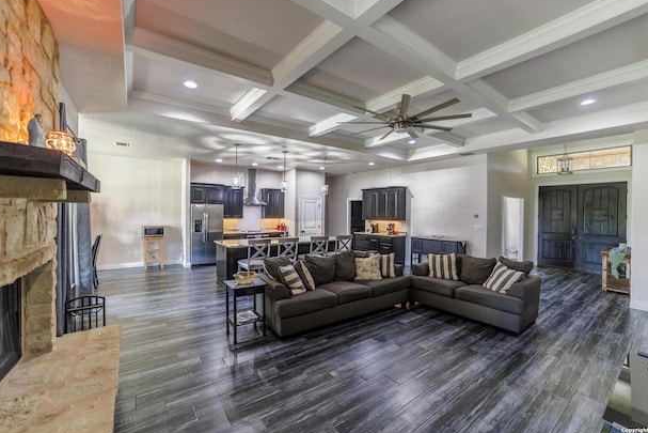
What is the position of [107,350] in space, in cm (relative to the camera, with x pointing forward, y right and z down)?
(229, -172, 106)

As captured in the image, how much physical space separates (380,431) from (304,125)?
15.5ft

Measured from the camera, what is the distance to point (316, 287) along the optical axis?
13.7 feet

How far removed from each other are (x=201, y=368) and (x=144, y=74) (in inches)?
132

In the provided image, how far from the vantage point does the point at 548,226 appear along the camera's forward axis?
820cm

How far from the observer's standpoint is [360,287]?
13.7 feet

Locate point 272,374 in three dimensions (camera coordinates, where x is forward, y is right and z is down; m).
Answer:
(2.77, -0.49, 1.52)

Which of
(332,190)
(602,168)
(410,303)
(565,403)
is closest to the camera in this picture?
(565,403)

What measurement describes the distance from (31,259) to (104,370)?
891mm

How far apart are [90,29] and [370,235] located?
25.8 ft

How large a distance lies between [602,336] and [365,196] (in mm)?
6515

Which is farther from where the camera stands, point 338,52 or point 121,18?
point 338,52

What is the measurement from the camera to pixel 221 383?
2638mm

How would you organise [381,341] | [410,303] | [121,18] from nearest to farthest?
1. [121,18]
2. [381,341]
3. [410,303]

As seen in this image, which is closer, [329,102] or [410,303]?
[329,102]

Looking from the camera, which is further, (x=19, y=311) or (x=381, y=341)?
(x=381, y=341)

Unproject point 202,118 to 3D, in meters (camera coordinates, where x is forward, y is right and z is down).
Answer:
(4.38, -1.88, -1.52)

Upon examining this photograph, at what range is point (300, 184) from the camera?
926 cm

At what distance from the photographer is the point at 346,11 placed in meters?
2.13

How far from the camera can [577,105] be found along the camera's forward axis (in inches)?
169

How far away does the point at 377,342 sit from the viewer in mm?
3443

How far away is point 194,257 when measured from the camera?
25.5ft

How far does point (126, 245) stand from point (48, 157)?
24.5 ft
